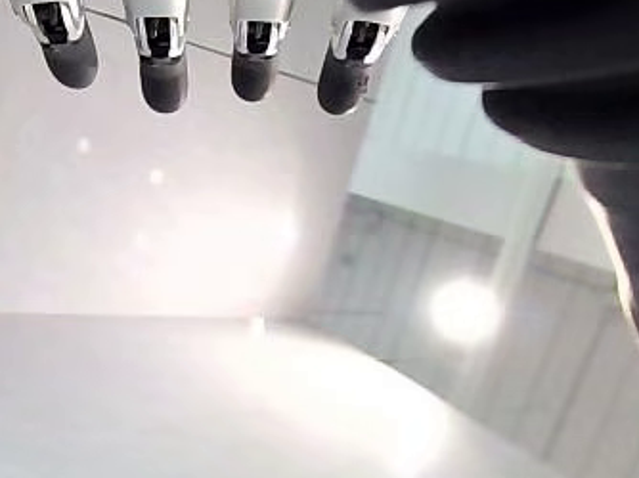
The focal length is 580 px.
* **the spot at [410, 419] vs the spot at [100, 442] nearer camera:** spot at [100, 442]
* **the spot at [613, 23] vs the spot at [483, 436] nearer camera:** spot at [613, 23]
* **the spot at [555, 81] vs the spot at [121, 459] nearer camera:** spot at [555, 81]
